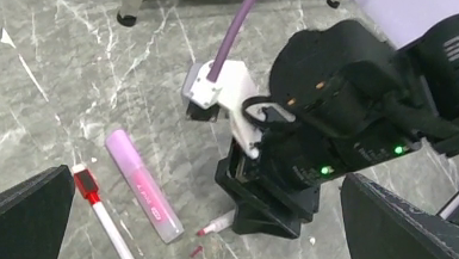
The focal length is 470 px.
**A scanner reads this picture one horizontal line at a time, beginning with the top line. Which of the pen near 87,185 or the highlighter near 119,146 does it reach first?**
the highlighter

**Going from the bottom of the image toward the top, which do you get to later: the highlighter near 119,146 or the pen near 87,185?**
the highlighter

